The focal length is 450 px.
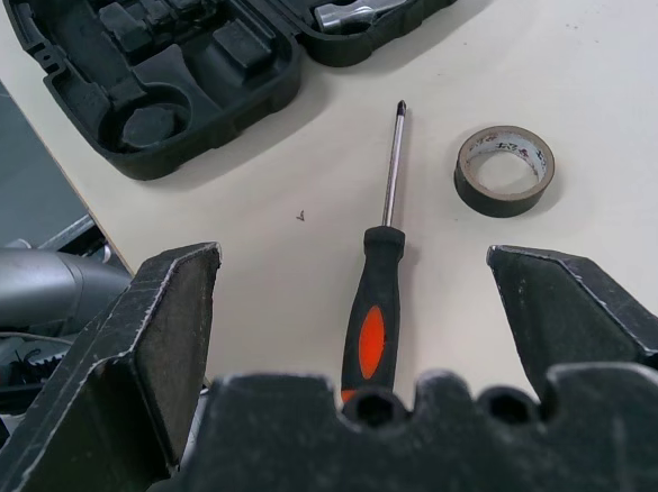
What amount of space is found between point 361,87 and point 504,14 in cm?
10.8

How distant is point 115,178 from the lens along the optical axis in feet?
0.90

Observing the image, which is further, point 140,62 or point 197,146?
point 140,62

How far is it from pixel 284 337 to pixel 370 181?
100mm

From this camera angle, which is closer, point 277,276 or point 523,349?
point 523,349

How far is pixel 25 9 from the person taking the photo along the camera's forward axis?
32.7 cm

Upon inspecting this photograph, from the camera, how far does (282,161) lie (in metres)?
0.27

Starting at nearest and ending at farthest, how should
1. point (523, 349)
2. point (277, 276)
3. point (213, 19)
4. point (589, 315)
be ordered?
point (589, 315) < point (523, 349) < point (277, 276) < point (213, 19)

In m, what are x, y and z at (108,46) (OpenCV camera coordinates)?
(-0.164, -0.149, 0.328)

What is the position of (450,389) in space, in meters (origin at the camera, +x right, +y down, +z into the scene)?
(0.015, 0.017, 0.053)

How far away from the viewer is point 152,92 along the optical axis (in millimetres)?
283

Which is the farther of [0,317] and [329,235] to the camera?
[0,317]

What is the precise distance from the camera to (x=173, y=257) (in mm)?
79

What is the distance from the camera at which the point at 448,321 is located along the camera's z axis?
0.706ft

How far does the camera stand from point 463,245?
231 mm

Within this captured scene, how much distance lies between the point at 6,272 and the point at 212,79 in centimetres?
32.2

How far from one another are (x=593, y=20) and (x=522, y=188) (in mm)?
128

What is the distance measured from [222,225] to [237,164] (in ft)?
0.14

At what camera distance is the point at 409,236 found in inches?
9.36

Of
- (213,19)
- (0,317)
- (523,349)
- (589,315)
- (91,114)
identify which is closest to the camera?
(589,315)

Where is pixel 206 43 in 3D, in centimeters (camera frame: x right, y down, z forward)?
(-8.7, -14.5, 31.6)

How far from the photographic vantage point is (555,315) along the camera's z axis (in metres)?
0.08

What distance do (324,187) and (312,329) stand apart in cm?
8.3
